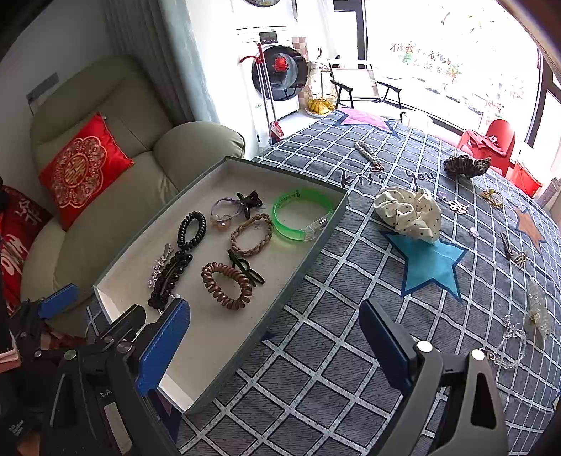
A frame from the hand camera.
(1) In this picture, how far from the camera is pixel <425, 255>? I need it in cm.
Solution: Depth: 22.4 cm.
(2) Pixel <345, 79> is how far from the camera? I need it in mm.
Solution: Pixel <345, 79> sits about 1303 mm away.
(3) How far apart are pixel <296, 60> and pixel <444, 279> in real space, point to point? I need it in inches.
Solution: Just about 72.2 in.
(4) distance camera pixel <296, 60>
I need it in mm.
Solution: 1380 mm or so.
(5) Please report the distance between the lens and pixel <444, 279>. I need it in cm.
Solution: Around 20.0 cm.
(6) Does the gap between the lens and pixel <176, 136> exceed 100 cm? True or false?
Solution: False.
